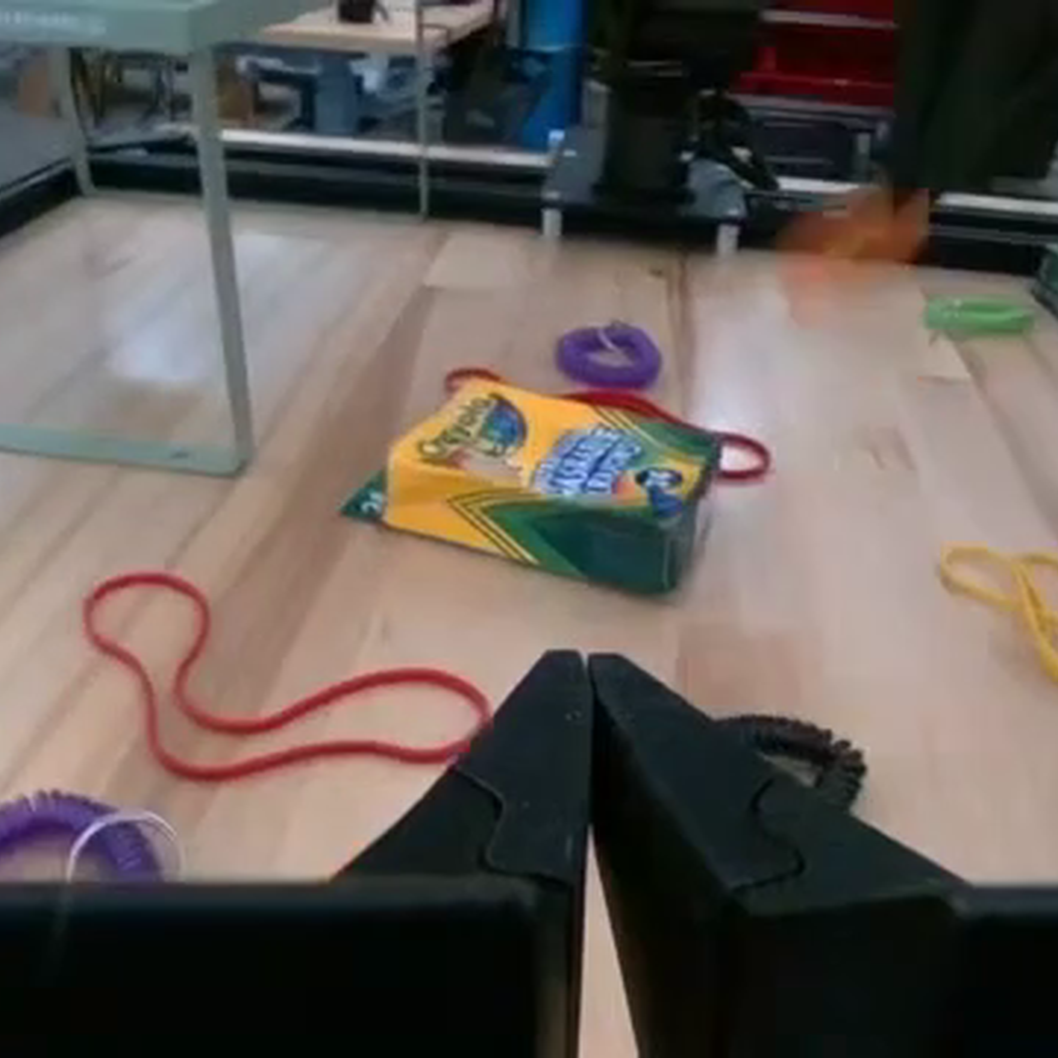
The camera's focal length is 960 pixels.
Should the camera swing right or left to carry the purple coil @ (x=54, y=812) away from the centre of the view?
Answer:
right
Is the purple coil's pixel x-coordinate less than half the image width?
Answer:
yes
